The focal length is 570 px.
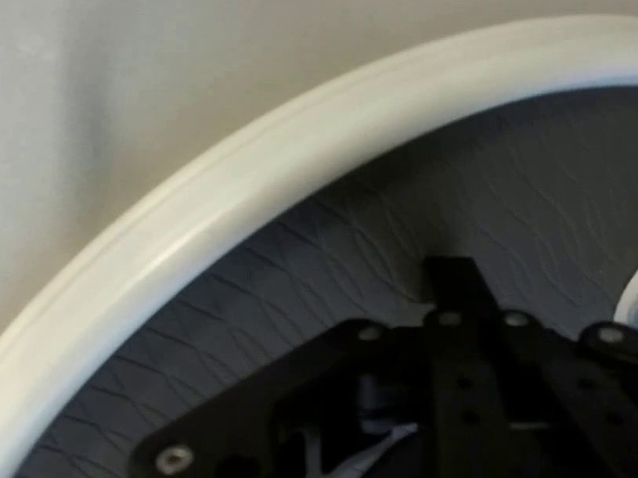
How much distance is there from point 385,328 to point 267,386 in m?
0.03

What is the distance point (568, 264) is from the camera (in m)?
0.19

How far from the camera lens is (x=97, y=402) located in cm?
15.0

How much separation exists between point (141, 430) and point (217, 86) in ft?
0.31

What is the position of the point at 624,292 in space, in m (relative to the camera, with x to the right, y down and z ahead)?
(0.108, 0.019, 0.199)

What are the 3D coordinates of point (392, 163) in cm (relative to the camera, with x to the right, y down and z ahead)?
(2.0, -2.0, 15.1)

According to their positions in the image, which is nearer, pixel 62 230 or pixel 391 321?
pixel 62 230

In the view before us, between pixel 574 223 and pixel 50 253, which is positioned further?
pixel 574 223

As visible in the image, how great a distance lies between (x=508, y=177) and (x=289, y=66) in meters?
0.07

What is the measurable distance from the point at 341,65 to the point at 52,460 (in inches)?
5.04

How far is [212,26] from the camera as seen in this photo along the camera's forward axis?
140 mm

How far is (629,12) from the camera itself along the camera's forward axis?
18.2 centimetres

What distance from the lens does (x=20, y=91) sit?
132mm

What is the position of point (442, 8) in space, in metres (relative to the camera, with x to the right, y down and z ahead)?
(0.035, -0.064, 0.159)

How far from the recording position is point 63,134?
0.454 feet

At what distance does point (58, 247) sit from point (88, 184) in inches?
0.73

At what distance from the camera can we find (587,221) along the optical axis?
18.2 cm

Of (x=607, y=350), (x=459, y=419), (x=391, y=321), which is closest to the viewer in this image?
(x=459, y=419)

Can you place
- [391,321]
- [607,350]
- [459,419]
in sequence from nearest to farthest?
[459,419], [607,350], [391,321]

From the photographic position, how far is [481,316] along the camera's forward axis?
131 mm

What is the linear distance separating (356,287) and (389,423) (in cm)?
4.6

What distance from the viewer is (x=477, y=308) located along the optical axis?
5.28 inches

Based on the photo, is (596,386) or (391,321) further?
(391,321)
